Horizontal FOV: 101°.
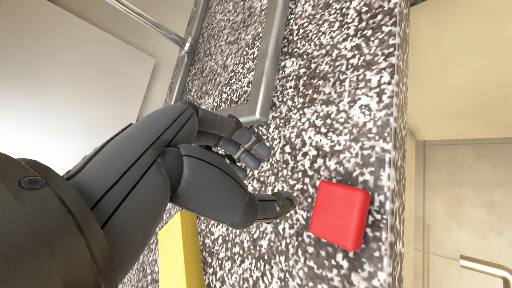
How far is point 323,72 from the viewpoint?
12.00 inches

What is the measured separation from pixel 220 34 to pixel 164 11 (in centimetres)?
61.6

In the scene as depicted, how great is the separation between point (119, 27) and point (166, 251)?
92.4 cm

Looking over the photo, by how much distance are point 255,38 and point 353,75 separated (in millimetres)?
271

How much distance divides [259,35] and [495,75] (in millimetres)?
527

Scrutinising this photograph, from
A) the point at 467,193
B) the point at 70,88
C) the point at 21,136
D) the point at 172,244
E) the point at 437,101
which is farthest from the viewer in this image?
the point at 467,193

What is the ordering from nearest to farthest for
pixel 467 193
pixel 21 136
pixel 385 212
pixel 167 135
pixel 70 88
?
pixel 167 135, pixel 385 212, pixel 21 136, pixel 70 88, pixel 467 193

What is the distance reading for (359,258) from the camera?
20.8cm

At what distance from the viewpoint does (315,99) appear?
301mm

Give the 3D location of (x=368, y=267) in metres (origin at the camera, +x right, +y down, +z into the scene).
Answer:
(0.107, 0.117, 0.201)

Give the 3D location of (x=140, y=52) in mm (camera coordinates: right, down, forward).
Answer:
(-497, -394, 910)

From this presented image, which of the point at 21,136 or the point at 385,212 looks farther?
the point at 21,136

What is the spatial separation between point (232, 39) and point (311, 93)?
0.332 m

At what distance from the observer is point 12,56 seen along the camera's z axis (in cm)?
65.5

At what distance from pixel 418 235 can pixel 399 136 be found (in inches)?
36.13

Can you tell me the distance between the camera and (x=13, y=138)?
0.651m

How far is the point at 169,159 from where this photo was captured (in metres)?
0.076

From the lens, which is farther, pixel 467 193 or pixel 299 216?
pixel 467 193

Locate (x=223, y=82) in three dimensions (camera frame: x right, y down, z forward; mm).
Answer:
(-78, -148, 508)

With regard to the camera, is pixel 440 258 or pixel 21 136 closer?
pixel 21 136

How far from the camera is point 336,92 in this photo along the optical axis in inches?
11.03

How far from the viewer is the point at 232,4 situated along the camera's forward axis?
1.977 ft

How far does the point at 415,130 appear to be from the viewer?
0.822 m
